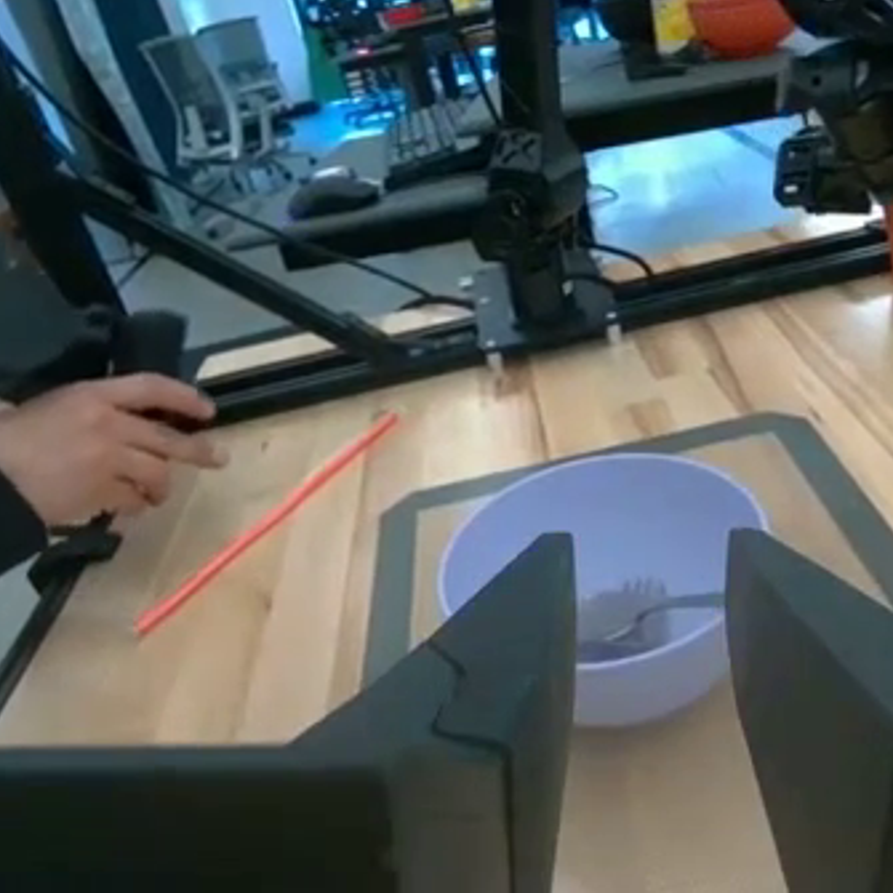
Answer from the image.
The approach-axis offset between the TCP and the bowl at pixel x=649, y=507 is 307 mm.
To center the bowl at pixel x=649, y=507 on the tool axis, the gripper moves 27 mm to the right and 144 mm down.
